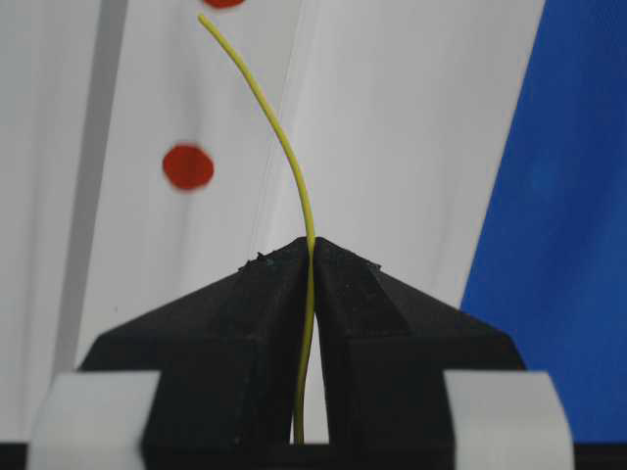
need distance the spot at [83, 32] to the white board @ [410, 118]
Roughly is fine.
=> ~0.12 metres
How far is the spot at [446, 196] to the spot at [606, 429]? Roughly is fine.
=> ~0.12 metres
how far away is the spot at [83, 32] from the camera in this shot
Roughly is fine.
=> ~0.21 metres
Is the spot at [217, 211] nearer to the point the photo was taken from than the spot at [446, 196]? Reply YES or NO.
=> YES
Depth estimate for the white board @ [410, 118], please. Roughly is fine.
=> ~0.23 metres
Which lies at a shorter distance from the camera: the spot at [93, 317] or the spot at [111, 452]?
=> the spot at [111, 452]
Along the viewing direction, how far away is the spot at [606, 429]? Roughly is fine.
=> ~0.26 metres
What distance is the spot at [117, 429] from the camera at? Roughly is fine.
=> ~0.06 metres
